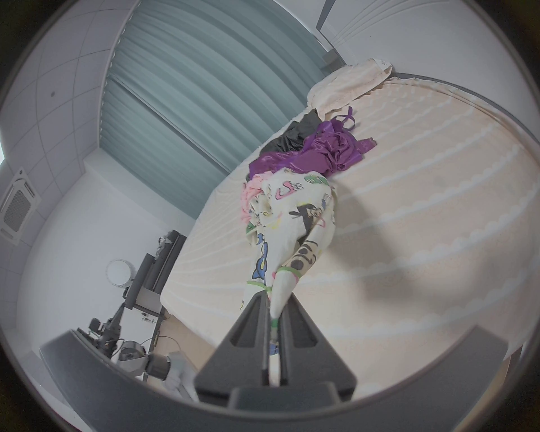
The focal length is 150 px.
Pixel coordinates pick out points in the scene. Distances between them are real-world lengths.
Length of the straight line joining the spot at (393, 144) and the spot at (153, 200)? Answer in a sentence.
That's roughly 330.3 cm.
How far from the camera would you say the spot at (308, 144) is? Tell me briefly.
Roughly 36.4 cm.
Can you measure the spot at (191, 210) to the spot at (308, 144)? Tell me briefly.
Looks like 288.5 cm.
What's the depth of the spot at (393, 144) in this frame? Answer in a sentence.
Its depth is about 24.2 cm.
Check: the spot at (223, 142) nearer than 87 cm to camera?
no
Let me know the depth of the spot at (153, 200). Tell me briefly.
About 234.7 cm.
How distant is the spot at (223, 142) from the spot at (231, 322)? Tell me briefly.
Around 179.1 cm.
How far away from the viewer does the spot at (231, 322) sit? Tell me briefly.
About 29.5 cm from the camera.
